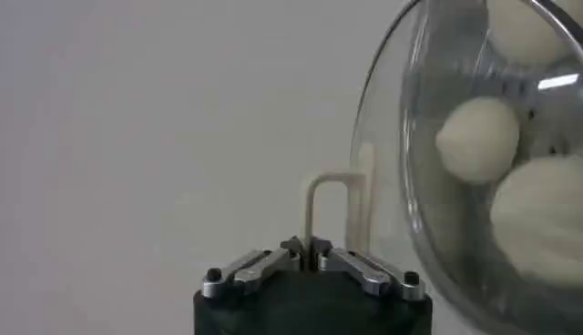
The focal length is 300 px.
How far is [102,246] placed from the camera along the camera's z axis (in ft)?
1.839

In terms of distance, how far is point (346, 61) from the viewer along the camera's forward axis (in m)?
0.521

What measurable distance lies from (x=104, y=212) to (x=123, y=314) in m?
0.197

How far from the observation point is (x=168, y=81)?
0.528 m

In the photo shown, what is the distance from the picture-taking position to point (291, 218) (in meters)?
0.541

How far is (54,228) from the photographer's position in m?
0.564

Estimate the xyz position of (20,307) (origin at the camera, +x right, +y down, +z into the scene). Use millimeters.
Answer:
(-516, 258, 570)

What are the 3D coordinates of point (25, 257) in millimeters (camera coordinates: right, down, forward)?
(-507, 163, 569)

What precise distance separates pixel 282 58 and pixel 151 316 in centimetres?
53.2

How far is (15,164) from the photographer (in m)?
0.557

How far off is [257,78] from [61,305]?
56.3cm

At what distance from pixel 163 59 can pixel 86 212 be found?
0.317 metres

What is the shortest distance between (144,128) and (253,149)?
201 mm

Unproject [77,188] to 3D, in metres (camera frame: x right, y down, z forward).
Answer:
(-0.397, 0.032, 0.553)

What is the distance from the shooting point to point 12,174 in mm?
558

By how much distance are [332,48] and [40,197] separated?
0.604 meters

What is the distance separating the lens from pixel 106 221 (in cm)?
55.7

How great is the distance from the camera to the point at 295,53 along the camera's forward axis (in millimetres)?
521
